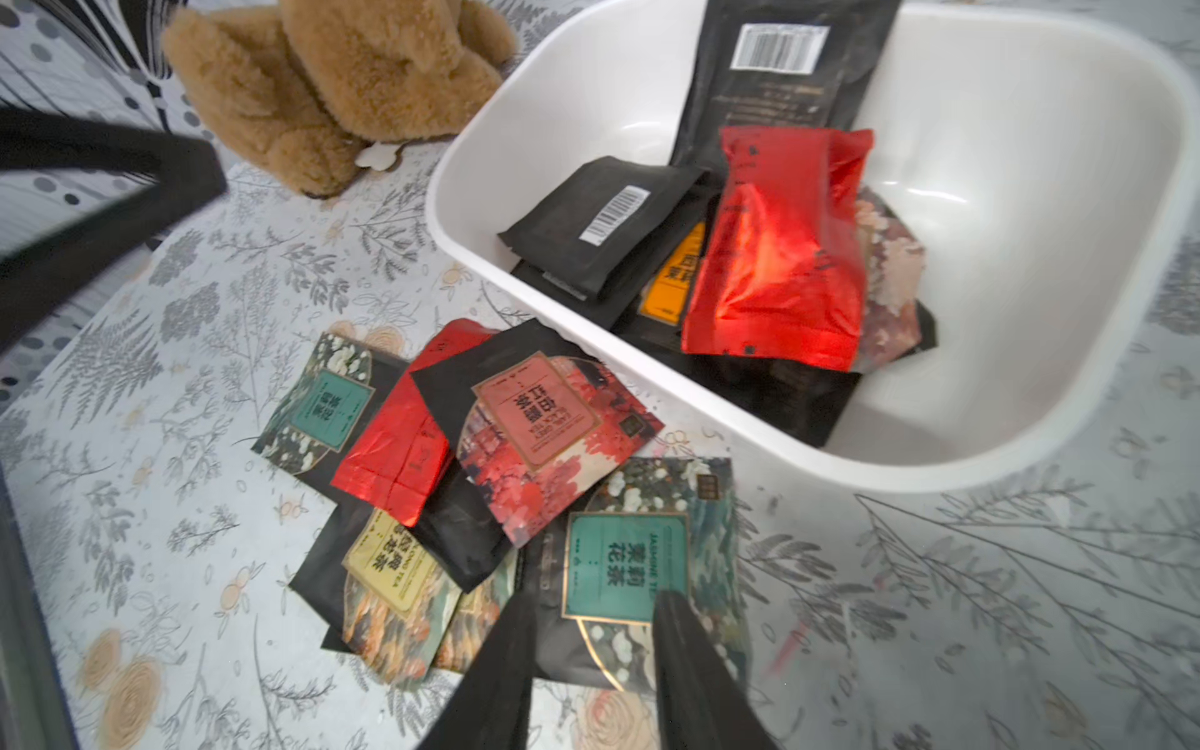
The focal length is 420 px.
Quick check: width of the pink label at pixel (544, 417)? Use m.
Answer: Around 0.03 meters
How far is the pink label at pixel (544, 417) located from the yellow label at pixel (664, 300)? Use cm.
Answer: Around 7 centimeters
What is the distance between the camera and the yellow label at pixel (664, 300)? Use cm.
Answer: Around 18 centimeters
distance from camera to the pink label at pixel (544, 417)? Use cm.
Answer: Around 18 centimeters
